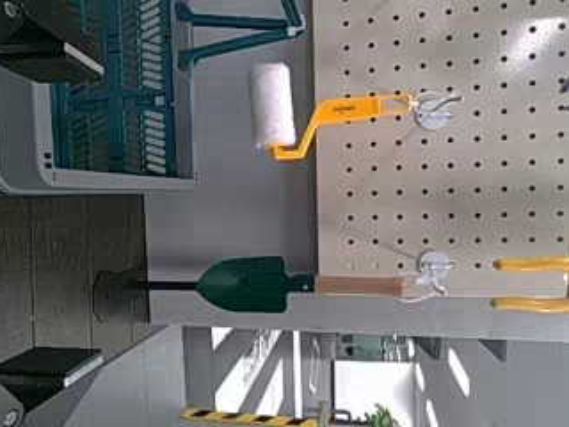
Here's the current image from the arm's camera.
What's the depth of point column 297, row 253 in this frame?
The camera is 51.7 cm from point column 297, row 253.

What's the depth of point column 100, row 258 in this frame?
The camera is 46.9 cm from point column 100, row 258.

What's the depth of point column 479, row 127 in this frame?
The camera is 43.2 cm from point column 479, row 127.

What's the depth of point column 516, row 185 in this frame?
The camera is 42.8 cm from point column 516, row 185.

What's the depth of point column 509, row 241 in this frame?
The camera is 43.2 cm from point column 509, row 241.

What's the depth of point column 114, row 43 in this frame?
The camera is 38.4 cm from point column 114, row 43.

